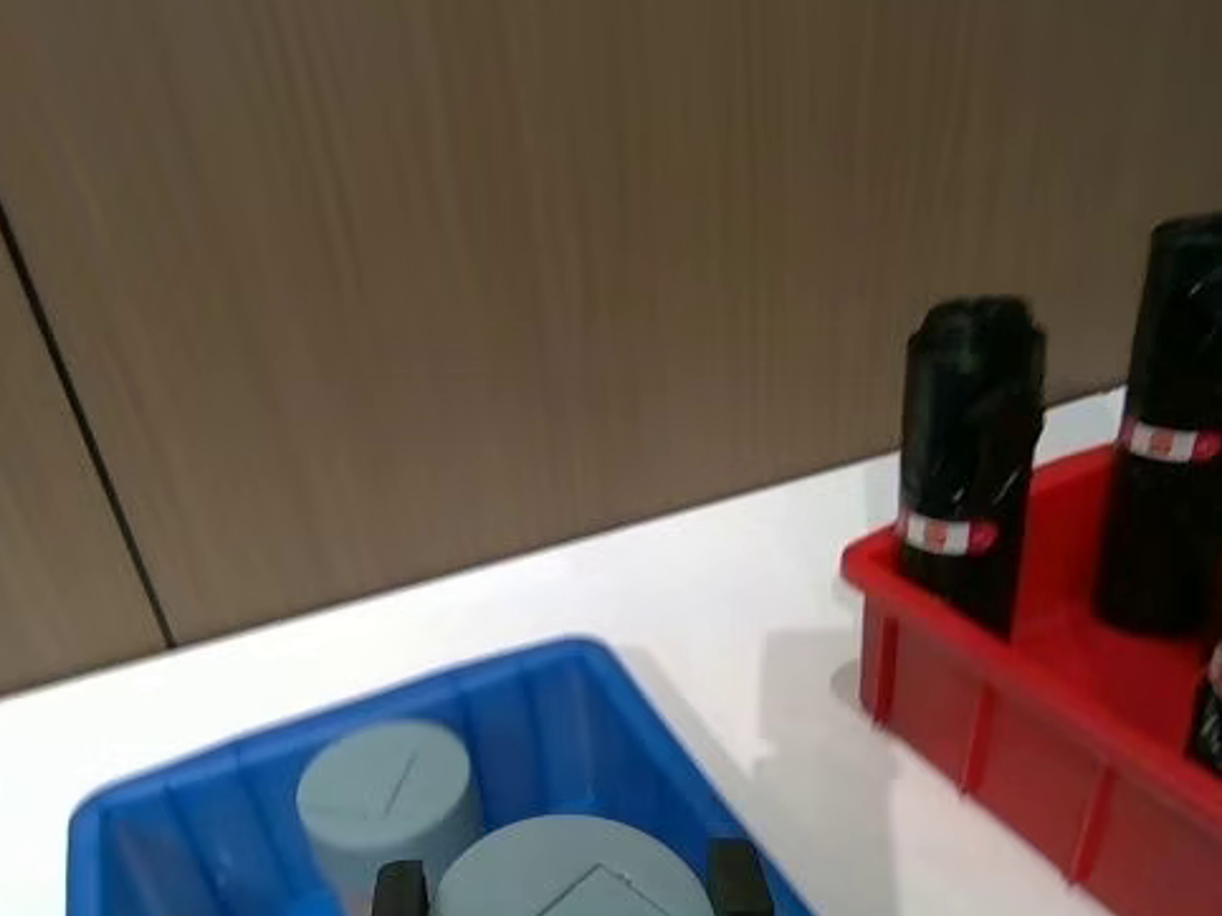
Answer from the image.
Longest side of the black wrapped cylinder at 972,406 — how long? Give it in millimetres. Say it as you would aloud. one hundred four millimetres
